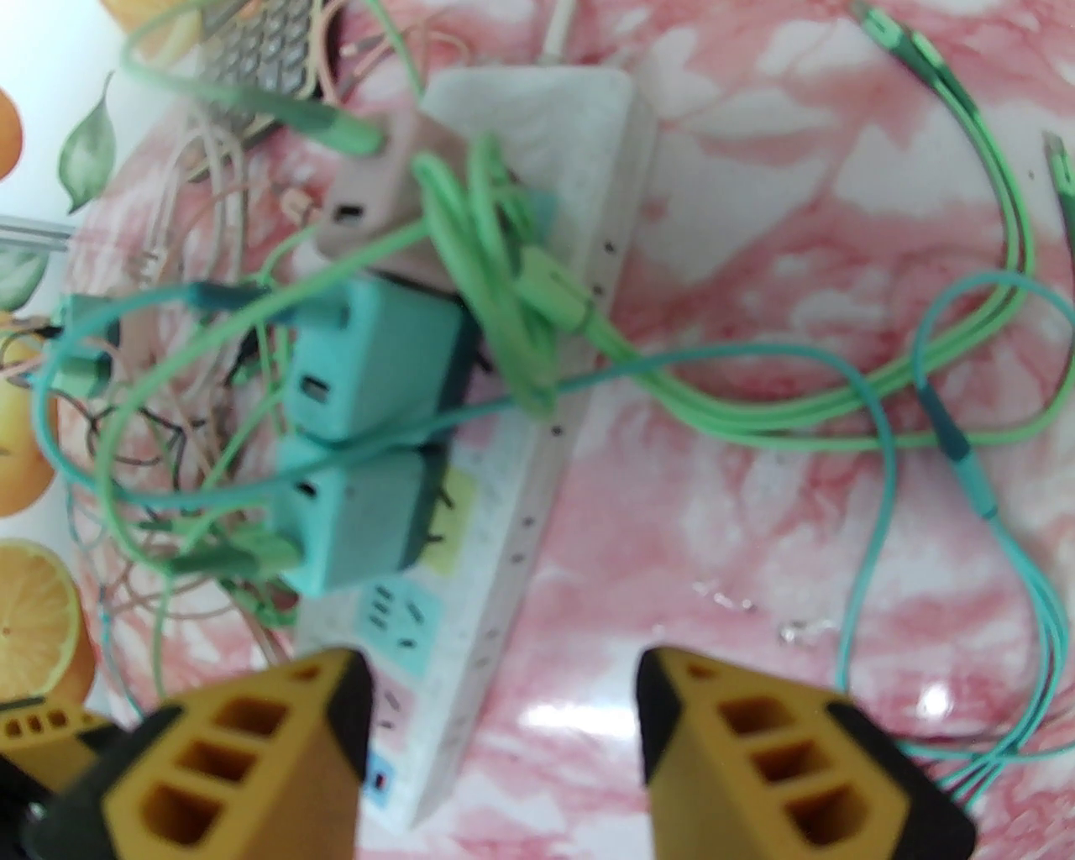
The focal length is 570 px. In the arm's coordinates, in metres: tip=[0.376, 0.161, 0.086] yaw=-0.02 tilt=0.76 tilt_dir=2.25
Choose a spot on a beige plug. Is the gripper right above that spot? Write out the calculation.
Beige plug: at (377, 188)
Going straight down, the gripper lands at: (654, 583)
Gap right in the image ≈ -0.037 m
Gap up in the image ≈ 0.100 m
Image right, in the arm's axes = (cos(yaw), sin(yaw)) = (cos(-0.02), sin(-0.02)) = (1.000, -0.020)
Image up, in the arm's axes = (-sin(yaw), cos(yaw)) = (0.020, 1.000)
Move = gap right × image right + gap up × image up = -0.037 × (1.000, -0.020) + 0.100 × (0.020, 1.000) = (-0.035, 0.101) m
Target = tip + move = (0.376, 0.161) + (-0.035, 0.101) = (0.341, 0.262) m
Length of the move = √((-0.035)² + 0.101²) = 0.107 m
Lined up (within 0.02 m)? 0.107 ≥ 0.02, so no
